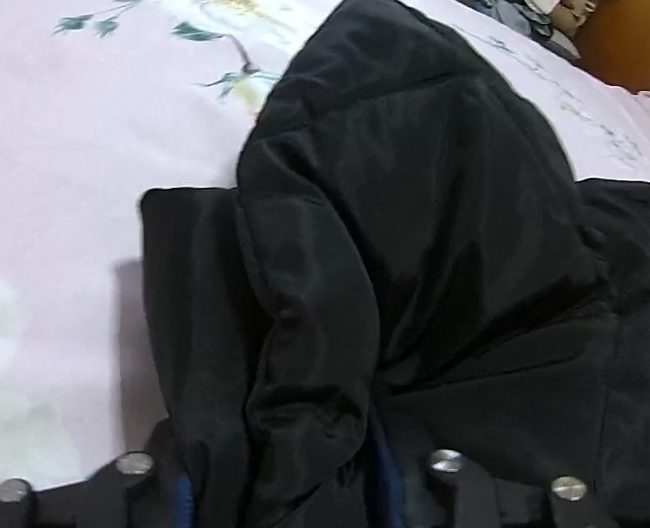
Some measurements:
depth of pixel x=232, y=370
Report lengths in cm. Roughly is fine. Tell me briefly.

The depth is 10 centimetres.

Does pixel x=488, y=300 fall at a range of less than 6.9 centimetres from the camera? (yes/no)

no

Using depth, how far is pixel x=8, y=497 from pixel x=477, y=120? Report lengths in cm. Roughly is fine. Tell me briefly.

Around 16 centimetres.

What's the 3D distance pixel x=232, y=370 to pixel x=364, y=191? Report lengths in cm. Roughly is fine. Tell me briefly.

Somewhere around 6 centimetres.

